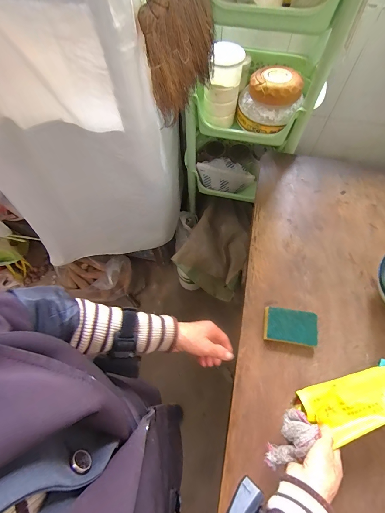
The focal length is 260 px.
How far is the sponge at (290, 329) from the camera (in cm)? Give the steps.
Opposite edges: (264, 322), (318, 330)
Real size ≈ 11.3 cm
Size in pixels = √((318 − 264)² + (330 − 322)²) = 55 px
Depth = focal length × real size ÷ size in pixels = 260 × 11.3 ÷ 55 = 53.4 cm
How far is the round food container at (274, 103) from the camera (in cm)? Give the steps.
Opposite edges: (269, 65), (269, 134)
Real size ≈ 19.9 cm
Size in pixels = 134 − 65 = 69 px
Depth = focal length × real size ÷ size in pixels = 260 × 19.9 ÷ 69 = 75.0 cm
